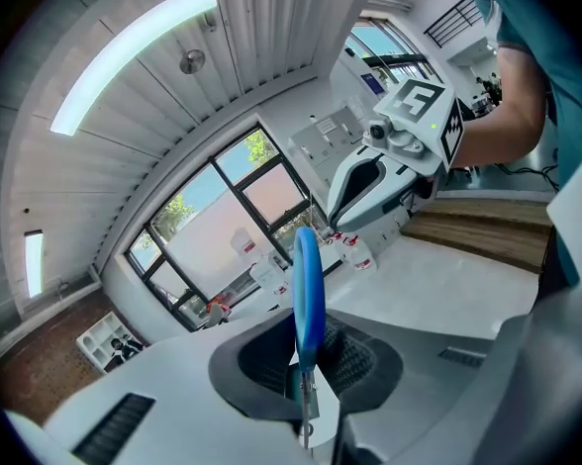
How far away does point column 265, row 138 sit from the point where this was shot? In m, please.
Estimated at 2.631 m.

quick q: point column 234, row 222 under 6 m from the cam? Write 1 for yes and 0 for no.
1

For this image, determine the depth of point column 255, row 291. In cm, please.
It's roughly 298.5 cm from the lens.

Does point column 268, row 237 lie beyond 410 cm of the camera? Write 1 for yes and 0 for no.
0

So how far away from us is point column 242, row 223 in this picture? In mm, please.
Its depth is about 2833 mm.

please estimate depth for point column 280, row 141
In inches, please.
That's 90.4 in.

